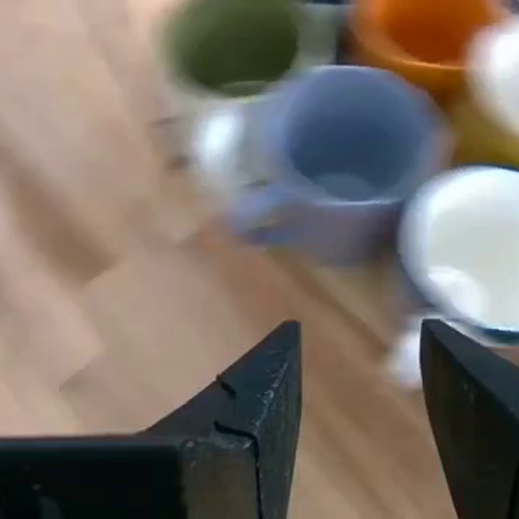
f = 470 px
To line up with the white blue-rimmed mug at (500, 250), the gripper must shift right.
The white blue-rimmed mug at (500, 250) has a depth from the camera of 204 millimeters.
